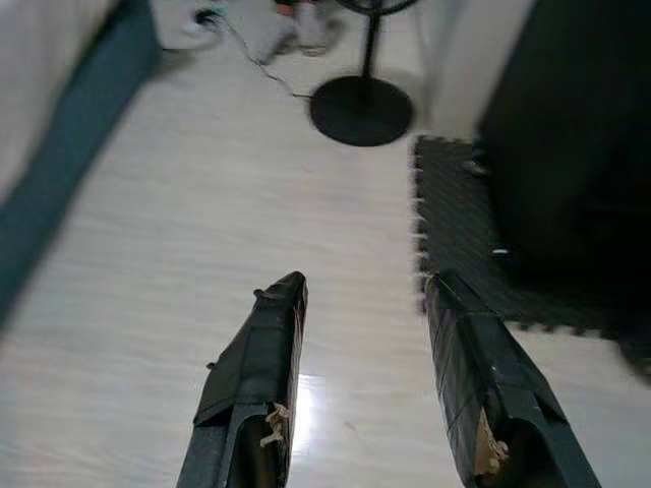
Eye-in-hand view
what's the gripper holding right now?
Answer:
nothing, it's empty
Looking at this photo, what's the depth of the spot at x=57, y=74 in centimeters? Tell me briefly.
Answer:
That's 87.6 cm.
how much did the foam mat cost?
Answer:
can't tell from the photo
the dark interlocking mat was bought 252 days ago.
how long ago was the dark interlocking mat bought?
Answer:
252 days ago
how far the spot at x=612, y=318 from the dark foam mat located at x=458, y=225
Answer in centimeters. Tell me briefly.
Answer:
Roughly 37.0 cm.
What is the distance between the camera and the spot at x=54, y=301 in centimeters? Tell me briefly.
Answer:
About 87.2 cm.
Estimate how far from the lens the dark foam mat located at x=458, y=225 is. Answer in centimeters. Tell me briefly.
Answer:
Approximately 98.4 cm.
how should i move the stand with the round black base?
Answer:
hold the pole, keep it upright and watch the cord
